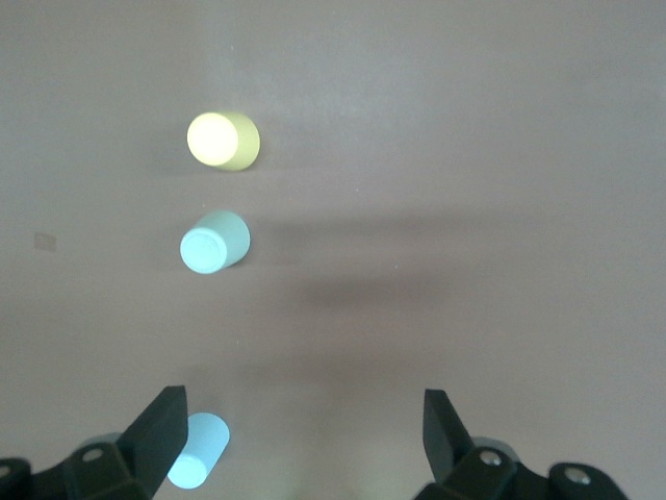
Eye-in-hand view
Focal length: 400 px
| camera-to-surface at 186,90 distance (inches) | 20.0 |
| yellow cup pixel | 223,141 |
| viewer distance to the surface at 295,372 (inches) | 23.5 |
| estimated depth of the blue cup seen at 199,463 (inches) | 20.5 |
